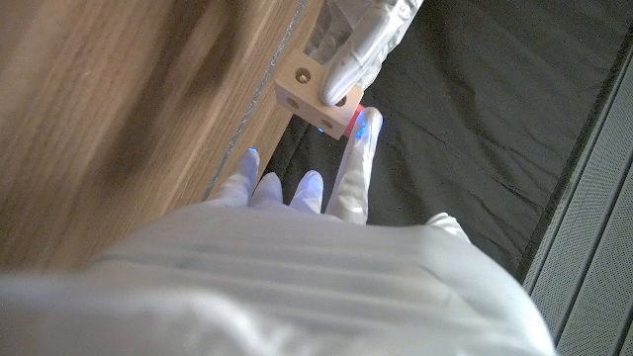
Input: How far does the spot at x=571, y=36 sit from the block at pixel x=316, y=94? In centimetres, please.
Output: Roughly 97.3 cm in a straight line.
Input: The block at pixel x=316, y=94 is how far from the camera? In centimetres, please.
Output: Its depth is about 16.0 cm.
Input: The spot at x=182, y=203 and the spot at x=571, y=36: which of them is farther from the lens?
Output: The more distant is the spot at x=571, y=36.
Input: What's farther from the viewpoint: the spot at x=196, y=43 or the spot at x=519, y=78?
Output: The spot at x=519, y=78 is deeper.
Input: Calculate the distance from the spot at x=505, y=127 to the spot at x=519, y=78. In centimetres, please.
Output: Estimated: 14.2 cm.
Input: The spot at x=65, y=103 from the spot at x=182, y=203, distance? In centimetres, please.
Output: Best guess: 19.3 cm.
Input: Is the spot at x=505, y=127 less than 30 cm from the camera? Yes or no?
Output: No
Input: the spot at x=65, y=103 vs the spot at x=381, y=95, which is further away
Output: The spot at x=381, y=95.
